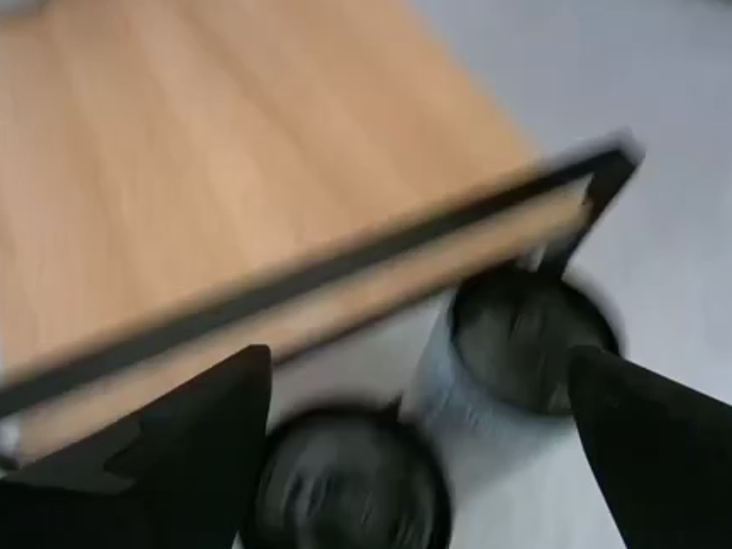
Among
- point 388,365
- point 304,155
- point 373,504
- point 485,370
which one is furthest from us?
point 388,365

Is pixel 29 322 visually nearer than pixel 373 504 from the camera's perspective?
No

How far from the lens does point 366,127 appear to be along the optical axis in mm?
216

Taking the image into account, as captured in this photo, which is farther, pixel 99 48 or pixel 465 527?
pixel 465 527

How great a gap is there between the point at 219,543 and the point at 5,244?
0.144 metres

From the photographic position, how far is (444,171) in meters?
0.207

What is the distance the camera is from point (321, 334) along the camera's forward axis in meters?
0.169

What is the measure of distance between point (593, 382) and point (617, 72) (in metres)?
0.475

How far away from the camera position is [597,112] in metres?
0.454

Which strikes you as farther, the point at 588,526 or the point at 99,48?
the point at 588,526

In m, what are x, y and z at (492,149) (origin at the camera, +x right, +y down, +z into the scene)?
(0.050, -0.049, 0.215)

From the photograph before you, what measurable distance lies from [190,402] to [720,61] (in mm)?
600

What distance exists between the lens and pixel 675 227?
15.63 inches

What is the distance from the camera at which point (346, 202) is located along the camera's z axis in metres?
0.196

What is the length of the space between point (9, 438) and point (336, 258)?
0.313 feet

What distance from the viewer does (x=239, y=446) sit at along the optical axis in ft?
0.284

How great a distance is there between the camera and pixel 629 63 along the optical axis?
0.493m

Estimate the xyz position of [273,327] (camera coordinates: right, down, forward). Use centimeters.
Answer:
(-2.8, 1.6, 16.8)

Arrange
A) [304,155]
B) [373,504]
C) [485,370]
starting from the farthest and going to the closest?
[304,155], [485,370], [373,504]

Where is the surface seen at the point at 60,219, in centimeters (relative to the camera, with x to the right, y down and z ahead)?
(-10.3, -1.8, 18.3)

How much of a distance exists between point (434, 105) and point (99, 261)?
5.55 inches

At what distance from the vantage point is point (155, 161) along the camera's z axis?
19.8 cm
